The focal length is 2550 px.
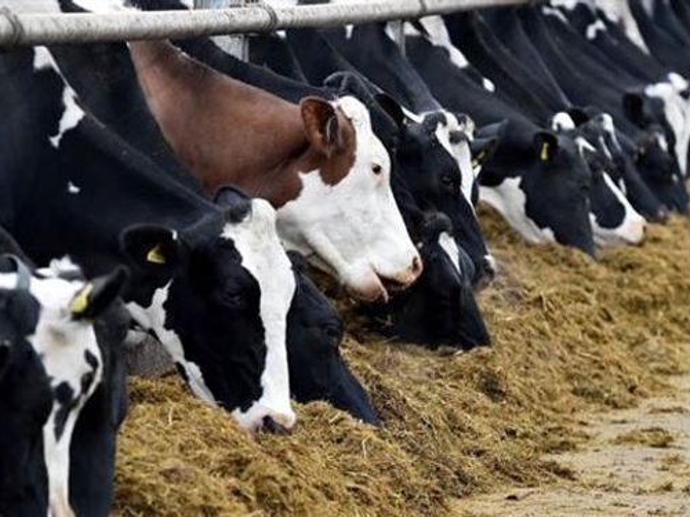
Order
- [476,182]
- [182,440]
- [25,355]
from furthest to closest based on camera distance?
[476,182]
[182,440]
[25,355]

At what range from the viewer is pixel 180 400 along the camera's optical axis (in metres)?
8.43

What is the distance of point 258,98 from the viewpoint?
34.2ft

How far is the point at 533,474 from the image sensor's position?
31.7 ft

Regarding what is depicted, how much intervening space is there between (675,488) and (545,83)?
7770mm

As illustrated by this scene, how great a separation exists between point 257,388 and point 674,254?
7722mm

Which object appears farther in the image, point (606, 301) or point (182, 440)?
point (606, 301)

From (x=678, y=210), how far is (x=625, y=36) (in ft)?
11.0

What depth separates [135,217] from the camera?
8.60m

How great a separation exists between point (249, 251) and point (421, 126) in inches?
149

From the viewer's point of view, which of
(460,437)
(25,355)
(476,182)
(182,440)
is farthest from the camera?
(476,182)

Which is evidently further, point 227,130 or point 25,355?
point 227,130

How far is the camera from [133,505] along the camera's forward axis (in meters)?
7.30

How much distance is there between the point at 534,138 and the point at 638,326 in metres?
1.44

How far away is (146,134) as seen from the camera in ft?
30.7

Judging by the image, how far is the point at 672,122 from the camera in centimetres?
1979

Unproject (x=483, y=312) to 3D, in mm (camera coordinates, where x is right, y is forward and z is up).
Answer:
(658, 12107, -255)

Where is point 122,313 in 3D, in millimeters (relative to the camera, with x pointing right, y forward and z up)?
(-644, 7366, -159)

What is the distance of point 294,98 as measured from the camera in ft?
35.6

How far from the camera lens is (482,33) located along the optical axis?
16054mm

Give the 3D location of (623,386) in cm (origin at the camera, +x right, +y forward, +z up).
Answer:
(131, 1206, -61)

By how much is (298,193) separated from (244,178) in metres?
0.23

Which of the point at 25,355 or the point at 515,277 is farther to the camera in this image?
the point at 515,277
